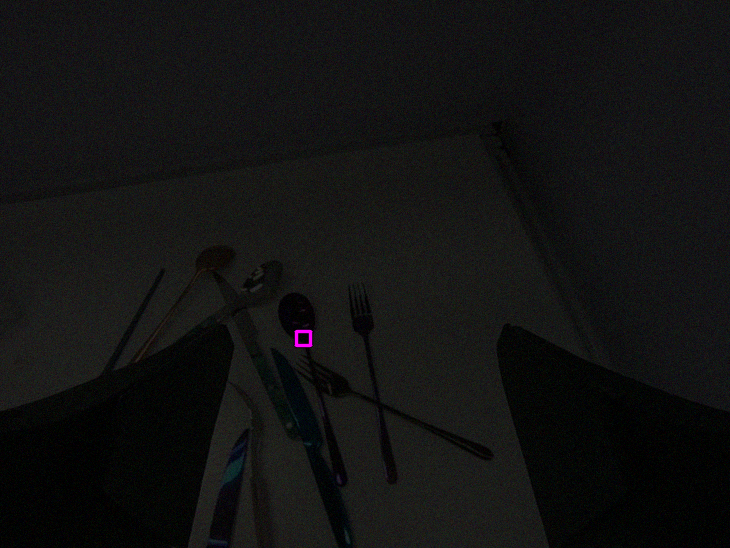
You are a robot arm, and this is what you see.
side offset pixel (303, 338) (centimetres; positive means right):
-6.4
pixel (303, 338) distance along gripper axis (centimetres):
18.7
